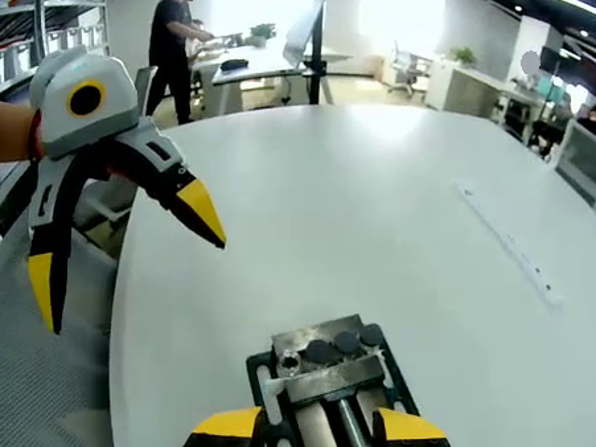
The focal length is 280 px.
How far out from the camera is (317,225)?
38.5 centimetres

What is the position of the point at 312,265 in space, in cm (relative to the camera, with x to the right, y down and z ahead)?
(1.7, 5.0, 33.2)

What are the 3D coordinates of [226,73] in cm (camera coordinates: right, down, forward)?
(-21.9, -47.2, 76.3)

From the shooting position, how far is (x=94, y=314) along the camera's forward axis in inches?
10.72

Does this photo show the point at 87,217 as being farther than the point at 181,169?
Yes

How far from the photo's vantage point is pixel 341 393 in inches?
7.18

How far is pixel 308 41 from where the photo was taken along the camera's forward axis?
729 mm

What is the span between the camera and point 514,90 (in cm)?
251.0

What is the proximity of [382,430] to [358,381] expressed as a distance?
0.128 m

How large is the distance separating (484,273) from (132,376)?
453 millimetres

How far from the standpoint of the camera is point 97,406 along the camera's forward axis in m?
0.200

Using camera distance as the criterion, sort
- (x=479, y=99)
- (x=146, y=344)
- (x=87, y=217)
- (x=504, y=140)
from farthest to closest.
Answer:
(x=479, y=99) > (x=87, y=217) > (x=504, y=140) > (x=146, y=344)

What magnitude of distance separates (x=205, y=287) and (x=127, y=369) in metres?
0.132

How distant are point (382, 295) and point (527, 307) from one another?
223 millimetres

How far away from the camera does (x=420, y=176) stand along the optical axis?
49.7 cm

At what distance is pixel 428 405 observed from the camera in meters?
0.201

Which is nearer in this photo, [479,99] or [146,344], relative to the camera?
[146,344]

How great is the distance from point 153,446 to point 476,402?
12.59 inches

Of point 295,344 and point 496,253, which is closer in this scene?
point 295,344

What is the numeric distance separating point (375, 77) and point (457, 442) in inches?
191.32

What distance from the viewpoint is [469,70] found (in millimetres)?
2798

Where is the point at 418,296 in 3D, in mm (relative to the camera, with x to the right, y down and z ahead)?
(140, 81, 296)

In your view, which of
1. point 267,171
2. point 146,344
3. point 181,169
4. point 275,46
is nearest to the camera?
point 181,169
